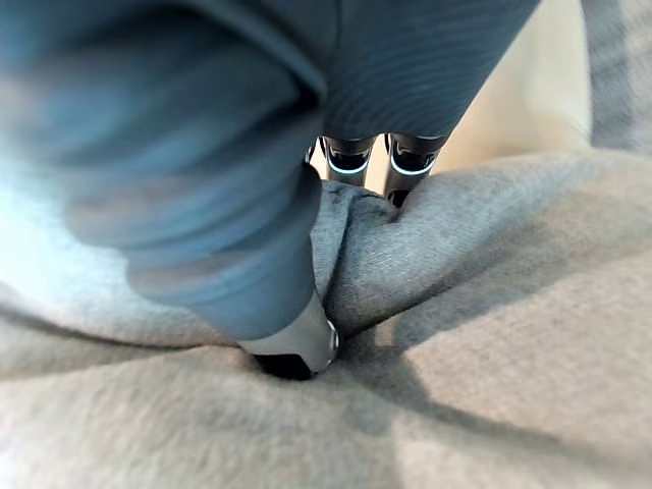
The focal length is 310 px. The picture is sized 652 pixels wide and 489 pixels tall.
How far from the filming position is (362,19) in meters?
0.06

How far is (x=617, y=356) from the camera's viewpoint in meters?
0.07

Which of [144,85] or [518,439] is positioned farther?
[518,439]

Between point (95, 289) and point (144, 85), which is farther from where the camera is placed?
point (95, 289)

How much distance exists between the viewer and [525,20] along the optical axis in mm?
64

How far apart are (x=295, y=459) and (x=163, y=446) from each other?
0.03 m

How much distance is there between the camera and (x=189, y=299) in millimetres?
58

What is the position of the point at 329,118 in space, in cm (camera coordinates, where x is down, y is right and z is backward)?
(-3.8, 0.3, -8.5)

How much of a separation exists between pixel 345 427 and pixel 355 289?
0.118ft

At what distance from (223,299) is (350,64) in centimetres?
5.6

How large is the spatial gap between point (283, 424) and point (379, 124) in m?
0.08

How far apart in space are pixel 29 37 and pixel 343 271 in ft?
0.26

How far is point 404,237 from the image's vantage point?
0.289ft

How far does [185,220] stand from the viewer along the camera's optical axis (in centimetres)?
5.1

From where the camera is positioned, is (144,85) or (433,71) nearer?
(144,85)

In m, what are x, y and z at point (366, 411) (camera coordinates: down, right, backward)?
(0.039, 0.012, -0.079)

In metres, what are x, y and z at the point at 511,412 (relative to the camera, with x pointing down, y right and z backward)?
(0.037, 0.046, -0.074)

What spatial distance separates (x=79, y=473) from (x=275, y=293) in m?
0.05

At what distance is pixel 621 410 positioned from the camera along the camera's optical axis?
65 millimetres

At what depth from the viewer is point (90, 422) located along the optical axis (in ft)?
0.21

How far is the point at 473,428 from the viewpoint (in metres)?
0.07
